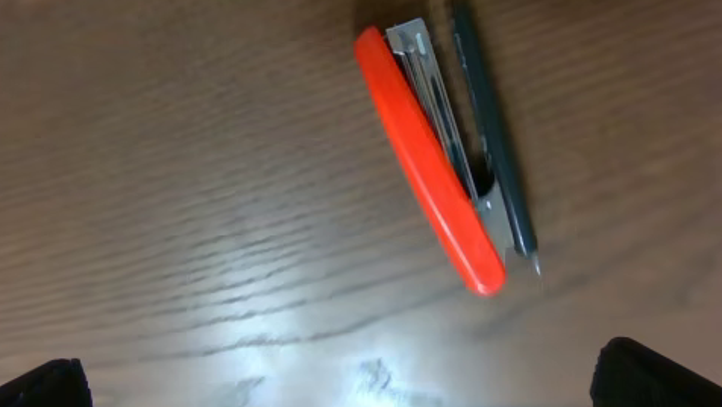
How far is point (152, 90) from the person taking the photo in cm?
19.3

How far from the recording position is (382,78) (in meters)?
0.17

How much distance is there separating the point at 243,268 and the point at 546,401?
146 mm

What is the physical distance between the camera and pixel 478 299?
0.686ft

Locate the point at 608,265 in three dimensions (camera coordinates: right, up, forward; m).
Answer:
(0.098, -0.025, 0.202)

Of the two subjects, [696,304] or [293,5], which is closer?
[293,5]

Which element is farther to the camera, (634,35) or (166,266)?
(166,266)

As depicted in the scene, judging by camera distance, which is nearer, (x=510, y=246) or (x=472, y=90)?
(x=472, y=90)

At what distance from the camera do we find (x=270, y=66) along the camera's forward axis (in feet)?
0.62

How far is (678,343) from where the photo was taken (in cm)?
20.9

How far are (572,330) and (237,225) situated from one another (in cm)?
14.7

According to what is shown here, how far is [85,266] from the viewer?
0.21 m

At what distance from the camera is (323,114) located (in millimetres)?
192

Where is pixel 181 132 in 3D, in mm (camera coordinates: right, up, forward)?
(-74, 29, 197)

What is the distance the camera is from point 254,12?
0.18m

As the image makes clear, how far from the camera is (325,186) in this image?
0.20 m

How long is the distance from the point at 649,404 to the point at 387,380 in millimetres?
151

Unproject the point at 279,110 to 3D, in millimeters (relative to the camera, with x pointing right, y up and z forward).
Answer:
(-32, 36, 192)

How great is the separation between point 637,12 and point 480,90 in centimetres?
6.0

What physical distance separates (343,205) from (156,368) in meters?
0.12
